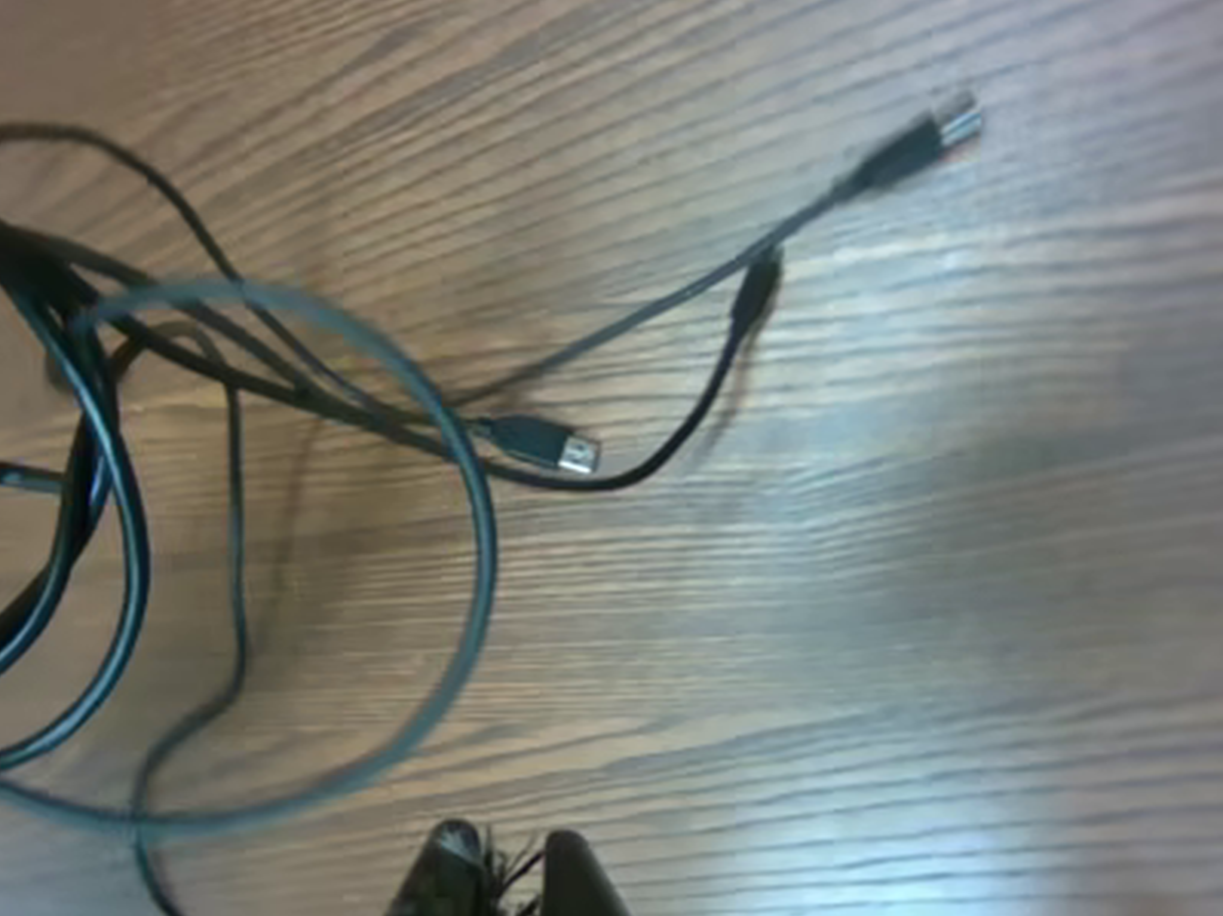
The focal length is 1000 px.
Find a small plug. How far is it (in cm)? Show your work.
Pixel: (528, 439)
Opposite edges: (473, 420), (596, 461)
Size in pixels = √((596 - 473)² + (461 - 420)²) = 130 px
True size ≈ 5.2 cm
Distance from the camera = focal length × true size / size in pixels = 1000 × 5.2 / 130 = 40.0 cm
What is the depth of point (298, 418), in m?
0.430
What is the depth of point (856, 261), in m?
0.339
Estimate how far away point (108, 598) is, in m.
0.487
